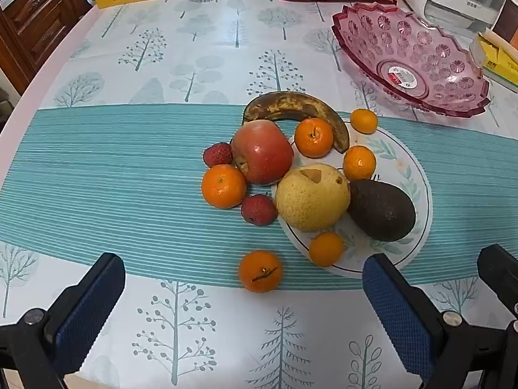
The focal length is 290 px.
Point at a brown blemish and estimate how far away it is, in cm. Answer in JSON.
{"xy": [312, 175], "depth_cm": 26.3}
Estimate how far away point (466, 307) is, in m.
0.23
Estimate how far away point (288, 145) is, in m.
0.28
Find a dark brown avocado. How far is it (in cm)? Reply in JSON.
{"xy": [381, 210], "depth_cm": 25.0}
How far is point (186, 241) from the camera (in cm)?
28.7
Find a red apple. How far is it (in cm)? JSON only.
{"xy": [261, 152], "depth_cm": 27.3}
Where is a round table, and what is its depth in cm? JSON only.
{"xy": [65, 83], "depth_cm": 42.2}
